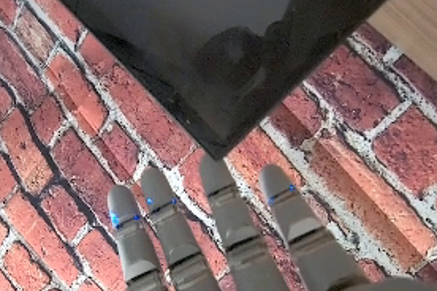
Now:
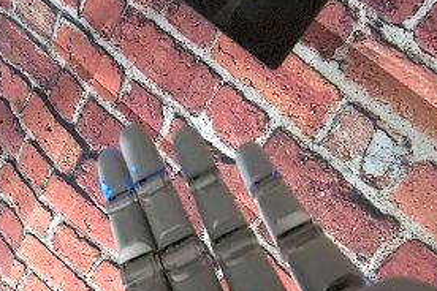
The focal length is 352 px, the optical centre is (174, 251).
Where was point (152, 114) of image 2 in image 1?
[128, 157]
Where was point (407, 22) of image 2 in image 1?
[368, 133]
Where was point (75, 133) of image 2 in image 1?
[48, 157]
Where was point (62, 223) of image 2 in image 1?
[17, 242]
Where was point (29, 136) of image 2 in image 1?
[2, 149]
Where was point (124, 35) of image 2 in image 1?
[114, 78]
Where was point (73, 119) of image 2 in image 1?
[50, 143]
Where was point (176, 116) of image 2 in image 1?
[150, 164]
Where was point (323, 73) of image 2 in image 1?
[290, 159]
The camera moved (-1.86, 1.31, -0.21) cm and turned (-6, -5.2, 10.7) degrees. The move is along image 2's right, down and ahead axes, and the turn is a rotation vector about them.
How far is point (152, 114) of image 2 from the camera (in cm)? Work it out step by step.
Match in image 1: (128, 157)
Lens distortion: small, but non-square pixels can throw off triangulation
Estimated depth: about 54.2 cm
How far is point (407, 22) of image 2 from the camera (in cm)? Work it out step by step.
Match in image 1: (368, 133)
Lens distortion: small, but non-square pixels can throw off triangulation
Estimated depth: about 38.3 cm
